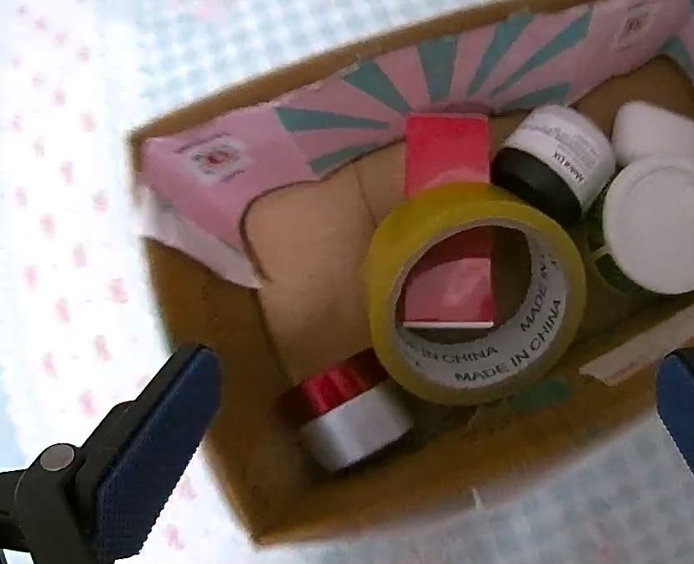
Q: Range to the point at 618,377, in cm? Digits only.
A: 18
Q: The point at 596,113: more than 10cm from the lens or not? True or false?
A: True.
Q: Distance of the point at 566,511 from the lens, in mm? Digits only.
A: 221
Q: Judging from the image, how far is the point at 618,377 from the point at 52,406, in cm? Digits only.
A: 30
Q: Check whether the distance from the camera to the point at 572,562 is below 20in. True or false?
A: True.
